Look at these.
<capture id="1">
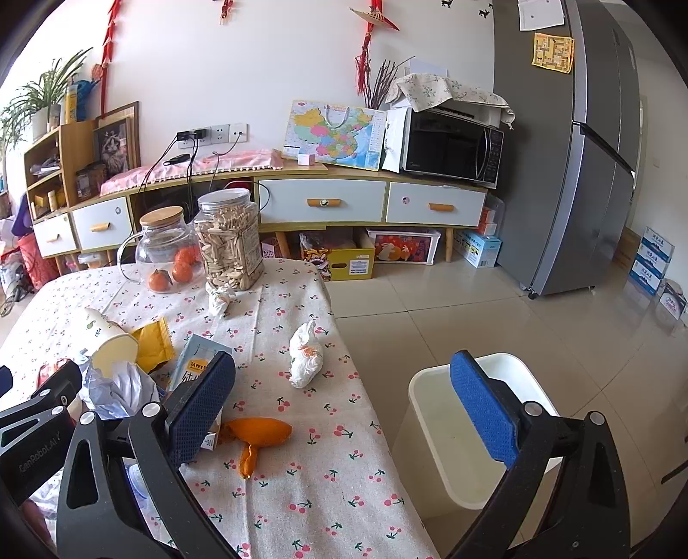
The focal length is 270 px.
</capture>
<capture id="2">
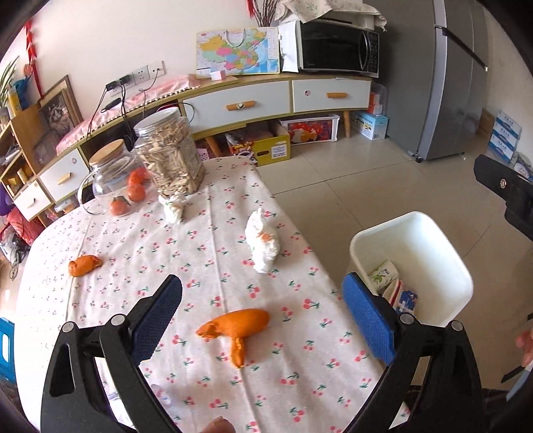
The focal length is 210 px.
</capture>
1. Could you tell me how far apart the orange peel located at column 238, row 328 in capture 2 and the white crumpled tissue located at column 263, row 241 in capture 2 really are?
About 10.8 cm.
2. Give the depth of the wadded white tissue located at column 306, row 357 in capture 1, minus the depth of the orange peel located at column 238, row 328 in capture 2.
9.7 cm.
